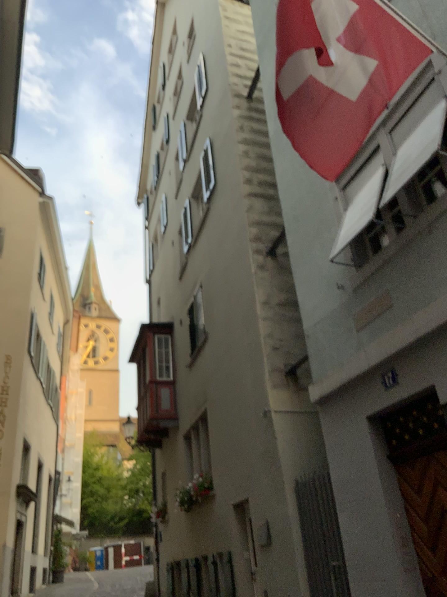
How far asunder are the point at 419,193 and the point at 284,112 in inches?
79.2

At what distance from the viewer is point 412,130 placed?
462cm

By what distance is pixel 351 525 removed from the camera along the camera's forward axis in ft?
15.8

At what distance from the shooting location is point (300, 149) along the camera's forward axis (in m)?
3.20

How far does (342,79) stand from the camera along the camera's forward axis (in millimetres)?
3316

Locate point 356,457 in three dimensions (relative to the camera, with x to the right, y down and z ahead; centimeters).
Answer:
(127, 154, 484)

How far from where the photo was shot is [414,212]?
464 cm

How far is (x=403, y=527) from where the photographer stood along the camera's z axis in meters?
4.39

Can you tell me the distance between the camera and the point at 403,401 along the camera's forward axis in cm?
444

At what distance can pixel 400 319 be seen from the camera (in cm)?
450

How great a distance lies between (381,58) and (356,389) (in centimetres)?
299

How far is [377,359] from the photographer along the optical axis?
460 cm

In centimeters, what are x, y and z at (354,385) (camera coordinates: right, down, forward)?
(128, 87, 499)

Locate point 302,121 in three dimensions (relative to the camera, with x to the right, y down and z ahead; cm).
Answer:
(50, -113, 324)
